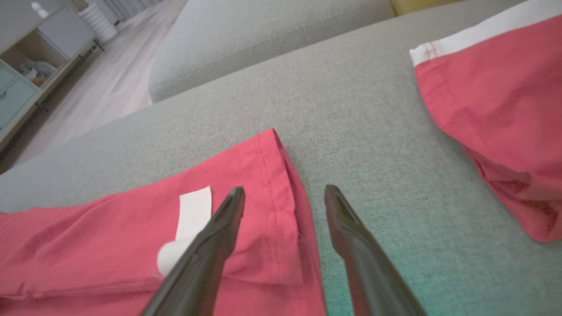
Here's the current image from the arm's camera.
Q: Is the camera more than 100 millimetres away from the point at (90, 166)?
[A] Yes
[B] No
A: [A] Yes
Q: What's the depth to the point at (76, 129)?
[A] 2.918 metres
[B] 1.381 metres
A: [B] 1.381 metres
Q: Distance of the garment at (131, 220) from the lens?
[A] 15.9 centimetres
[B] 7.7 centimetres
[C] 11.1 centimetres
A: [A] 15.9 centimetres
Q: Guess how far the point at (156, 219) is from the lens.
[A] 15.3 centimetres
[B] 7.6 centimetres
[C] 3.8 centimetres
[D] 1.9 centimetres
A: [A] 15.3 centimetres
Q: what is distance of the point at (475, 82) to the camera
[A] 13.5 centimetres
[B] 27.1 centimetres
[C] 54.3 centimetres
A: [A] 13.5 centimetres
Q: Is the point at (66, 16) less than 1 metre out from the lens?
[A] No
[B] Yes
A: [A] No
